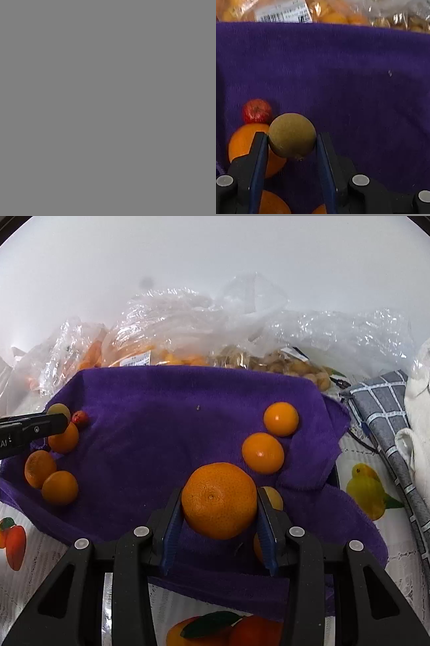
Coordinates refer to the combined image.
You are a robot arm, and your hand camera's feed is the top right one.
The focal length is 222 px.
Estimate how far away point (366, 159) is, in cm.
16.5
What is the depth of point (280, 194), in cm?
14.1
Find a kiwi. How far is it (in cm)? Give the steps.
Position in the image: (291, 135)
Opposite edges: (291, 113), (291, 158)
Size in the image = 158 - 113 = 45 px
Actual size ≈ 2.5 cm
Distance = focal length · actual size / size in the image = 222 · 2.5 / 45 = 12.3 cm
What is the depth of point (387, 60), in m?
0.231
